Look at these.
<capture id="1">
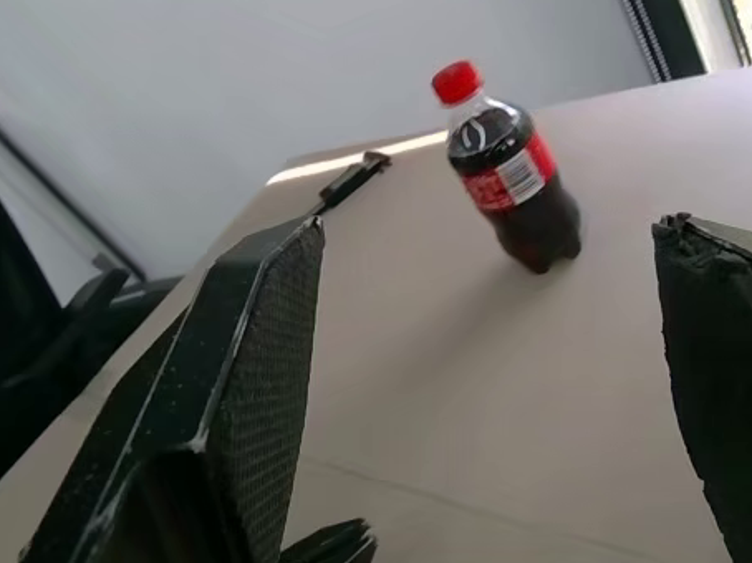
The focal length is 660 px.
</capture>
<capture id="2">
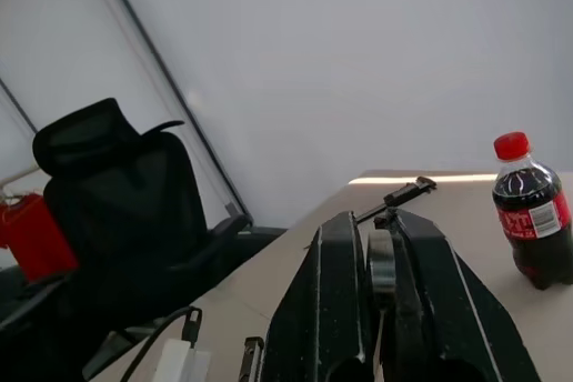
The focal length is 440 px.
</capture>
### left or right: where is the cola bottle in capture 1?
Right.

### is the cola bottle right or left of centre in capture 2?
Right.

